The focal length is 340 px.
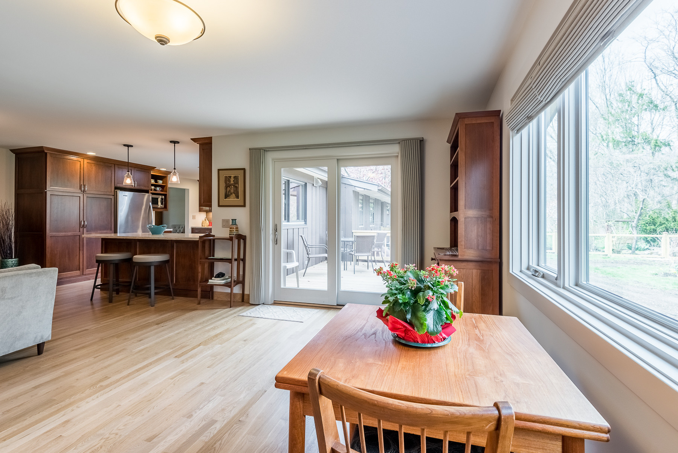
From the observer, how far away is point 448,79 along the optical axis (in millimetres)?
2945

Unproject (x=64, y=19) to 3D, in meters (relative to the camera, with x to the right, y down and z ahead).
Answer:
(-1.68, -1.27, 2.06)

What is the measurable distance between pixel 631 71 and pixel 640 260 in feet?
2.14

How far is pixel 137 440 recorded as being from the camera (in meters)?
1.79

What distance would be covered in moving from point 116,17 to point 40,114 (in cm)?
277

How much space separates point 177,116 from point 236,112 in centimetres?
74

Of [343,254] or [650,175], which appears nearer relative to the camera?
[650,175]

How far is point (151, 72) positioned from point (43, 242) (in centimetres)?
494

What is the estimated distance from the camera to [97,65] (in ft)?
8.73

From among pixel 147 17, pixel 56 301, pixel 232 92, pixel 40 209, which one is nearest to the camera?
pixel 147 17

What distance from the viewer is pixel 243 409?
210cm

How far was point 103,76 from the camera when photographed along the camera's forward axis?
2854 millimetres

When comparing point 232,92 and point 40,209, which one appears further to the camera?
point 40,209

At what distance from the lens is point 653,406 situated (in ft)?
2.78

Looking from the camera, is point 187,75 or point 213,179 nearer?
point 187,75

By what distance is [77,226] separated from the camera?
6.33 m

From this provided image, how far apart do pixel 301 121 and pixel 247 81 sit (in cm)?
126

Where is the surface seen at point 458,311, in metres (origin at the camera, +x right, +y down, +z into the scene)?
(0.47, 0.33, 1.31)

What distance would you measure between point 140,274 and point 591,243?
583 centimetres

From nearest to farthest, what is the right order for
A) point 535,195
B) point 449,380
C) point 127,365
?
point 449,380 → point 535,195 → point 127,365

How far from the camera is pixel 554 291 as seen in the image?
1714mm

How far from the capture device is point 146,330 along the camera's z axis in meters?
3.57

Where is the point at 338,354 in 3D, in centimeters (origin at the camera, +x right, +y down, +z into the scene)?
(0, 45, 119)
